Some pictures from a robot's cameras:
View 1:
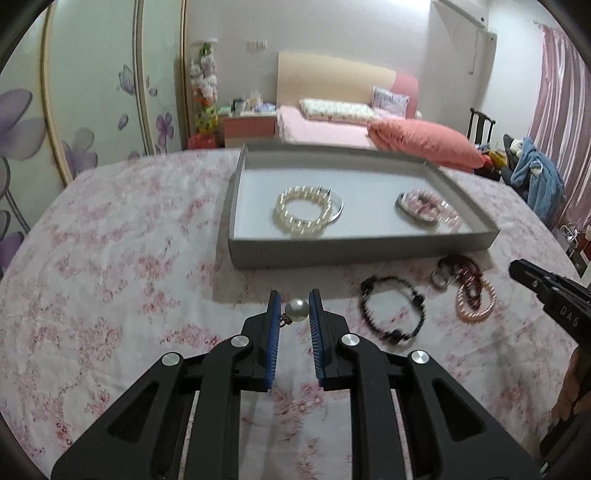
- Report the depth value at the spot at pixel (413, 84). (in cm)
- roughly 175.7 cm
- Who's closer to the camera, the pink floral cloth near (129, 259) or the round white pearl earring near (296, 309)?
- the round white pearl earring
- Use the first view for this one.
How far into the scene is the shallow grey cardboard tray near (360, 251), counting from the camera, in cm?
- roughly 18.8 cm
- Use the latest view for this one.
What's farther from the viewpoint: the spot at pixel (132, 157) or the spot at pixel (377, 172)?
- the spot at pixel (132, 157)
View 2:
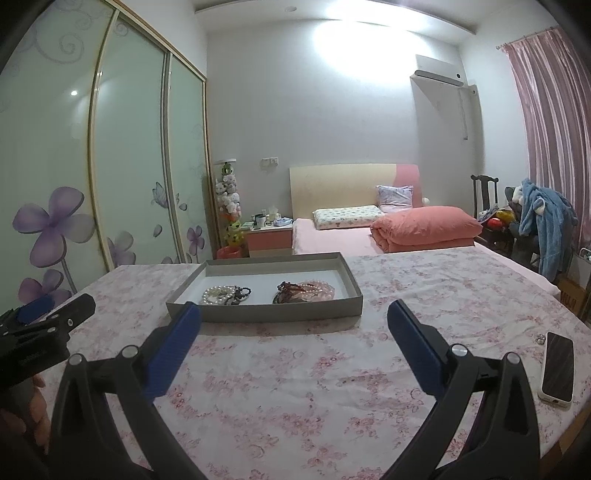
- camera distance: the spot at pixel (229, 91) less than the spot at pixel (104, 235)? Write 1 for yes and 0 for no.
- 0
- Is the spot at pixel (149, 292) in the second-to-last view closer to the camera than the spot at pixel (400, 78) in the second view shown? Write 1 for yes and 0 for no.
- 1
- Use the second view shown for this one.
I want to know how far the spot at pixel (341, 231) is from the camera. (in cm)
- roughly 188.5 cm
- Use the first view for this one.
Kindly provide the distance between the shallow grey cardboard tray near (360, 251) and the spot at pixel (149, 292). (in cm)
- roughly 18.3 cm
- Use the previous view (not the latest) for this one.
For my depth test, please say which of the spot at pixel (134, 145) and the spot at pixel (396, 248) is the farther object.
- the spot at pixel (134, 145)
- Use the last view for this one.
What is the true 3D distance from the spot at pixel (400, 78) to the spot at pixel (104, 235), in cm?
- roughly 319.0 cm
